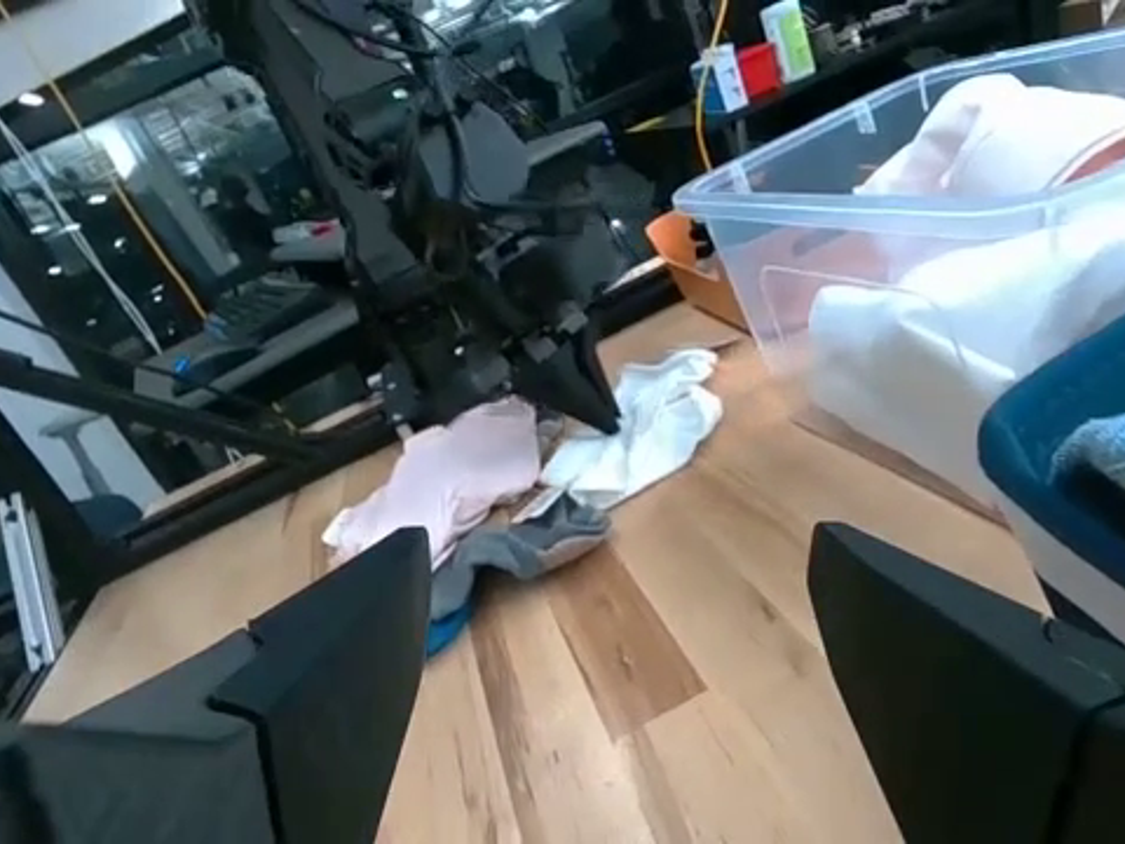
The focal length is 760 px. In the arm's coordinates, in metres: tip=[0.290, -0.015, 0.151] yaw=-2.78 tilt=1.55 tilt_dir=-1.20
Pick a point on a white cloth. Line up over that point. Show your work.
White cloth: at (652, 423)
Going straight down, the gripper lands: below the image
Error right in the image ~ -0.011 m
Error up in the image ~ 0.375 m
Image right, in the arm's axes = (cos(yaw), sin(yaw)) = (cos(-2.78), sin(-2.78)) = (-0.935, -0.354)
Image up, in the arm's axes = (-sin(yaw), cos(yaw)) = (0.354, -0.935)
Move = error right * image right + error up * image up = -0.011 * (-0.935, -0.354) + 0.375 * (0.354, -0.935) = (0.143, -0.347) m
Goal = tip + move = (0.290, -0.015) + (0.143, -0.347) = (0.433, -0.362) m
Length of the move = sqrt(0.143**2 + (-0.347)**2) = 0.375 m
Lined up before moving (within 0.02 m)? 0.375 >= 0.02, so no
